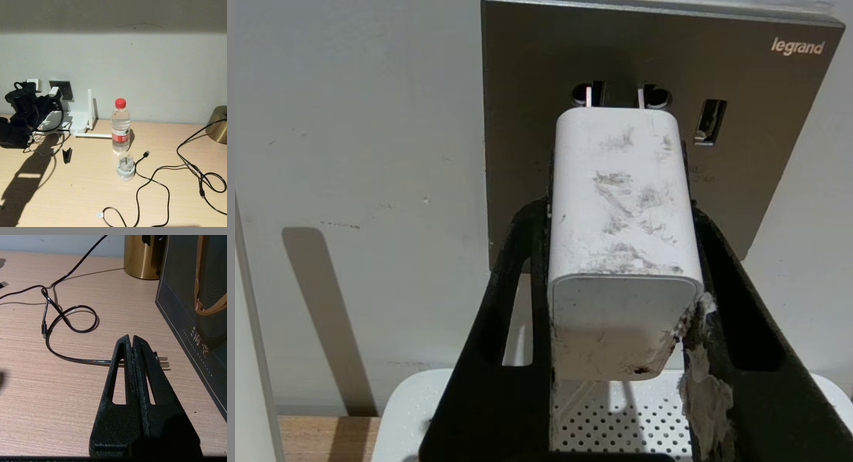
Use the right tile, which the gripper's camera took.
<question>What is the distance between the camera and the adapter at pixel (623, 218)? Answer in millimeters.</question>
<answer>Approximately 83 mm.</answer>
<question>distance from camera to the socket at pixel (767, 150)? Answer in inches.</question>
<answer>Approximately 5.5 in.</answer>
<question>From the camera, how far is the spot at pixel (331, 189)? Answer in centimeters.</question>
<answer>Approximately 16.2 cm.</answer>
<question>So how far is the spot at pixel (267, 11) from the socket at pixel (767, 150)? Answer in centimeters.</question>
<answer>Approximately 13.7 cm.</answer>
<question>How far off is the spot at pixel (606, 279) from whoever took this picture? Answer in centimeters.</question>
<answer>Approximately 7.8 cm.</answer>
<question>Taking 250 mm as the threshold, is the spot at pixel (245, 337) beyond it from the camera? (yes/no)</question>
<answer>No.</answer>
